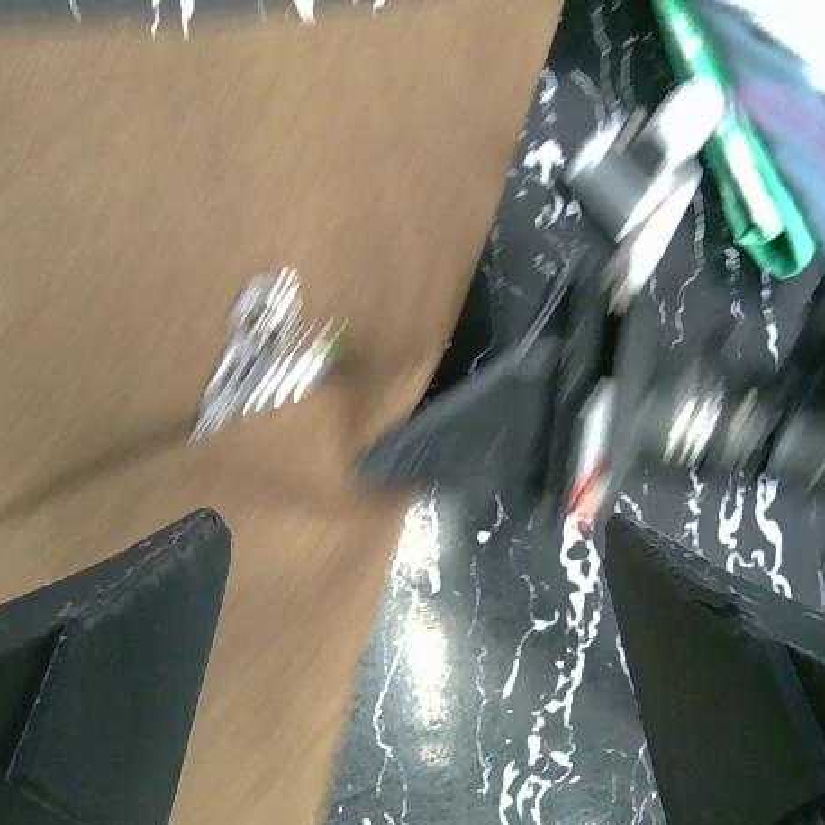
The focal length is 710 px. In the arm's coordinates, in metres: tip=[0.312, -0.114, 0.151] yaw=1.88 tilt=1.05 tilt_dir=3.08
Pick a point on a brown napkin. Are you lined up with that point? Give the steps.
Brown napkin: pixel (72, 197)
Where the gripper would land if lowered straight down: (224, 509)
Offset right in the picture ≈ -0.058 m
Offset up in the picture ≈ 0.107 m
Picture right, in the arm's axes = (cos(yaw), sin(yaw)) = (cos(1.88), sin(1.88)) = (-0.304, 0.953)
Picture up, in the arm's axes = (-sin(yaw), cos(yaw)) = (-0.953, -0.304)
Move = offset right × picture right + offset up × picture up = -0.058 × (-0.304, 0.953) + 0.107 × (-0.953, -0.304) = (-0.084, -0.088) m
Target = tip + move = (0.312, -0.114) + (-0.084, -0.088) = (0.228, -0.202) m
Distance to move = √((-0.084)² + (-0.088)²) = 0.122 m
Lined up (within 0.02 m)? 0.122 ≥ 0.02, so no
